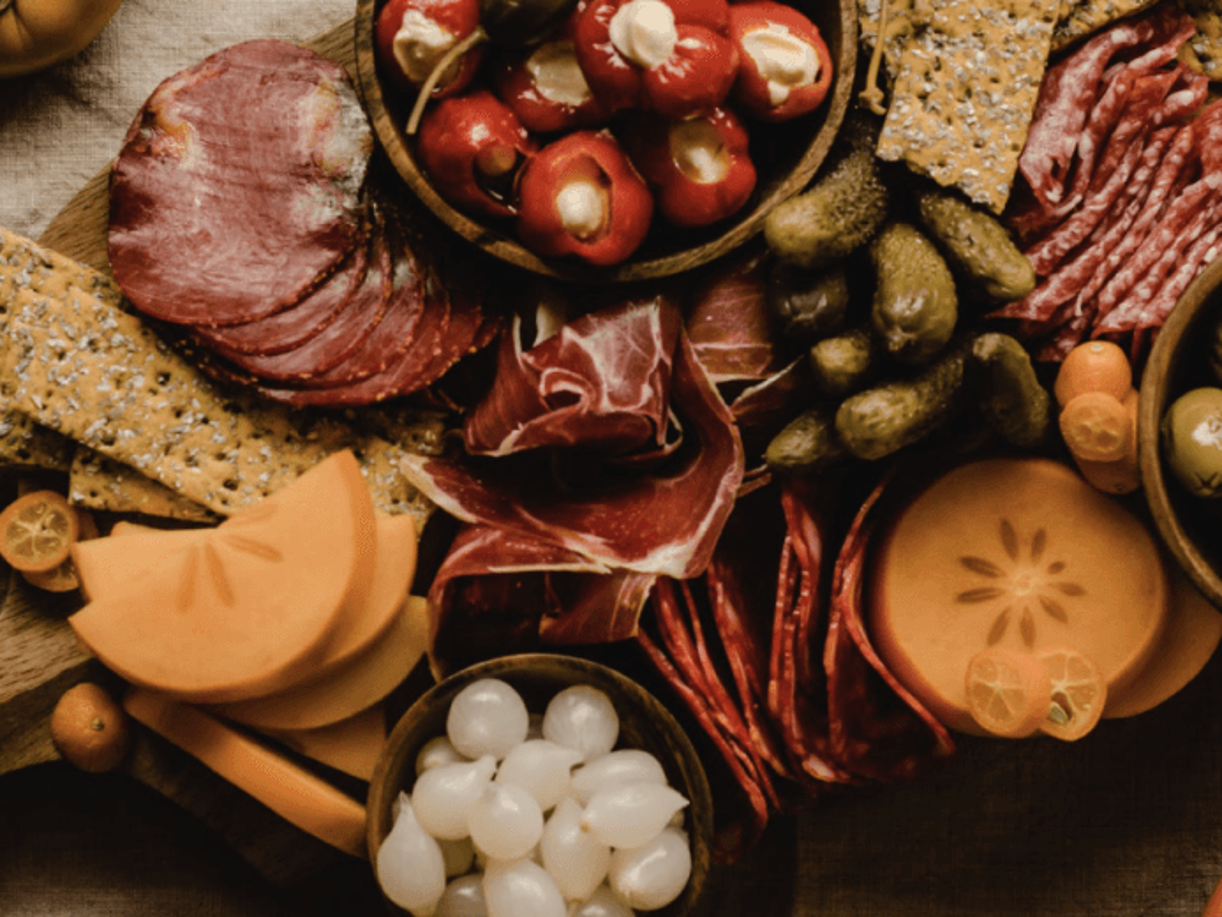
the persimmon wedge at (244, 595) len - 0.075 m
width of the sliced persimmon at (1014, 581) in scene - 0.068 m
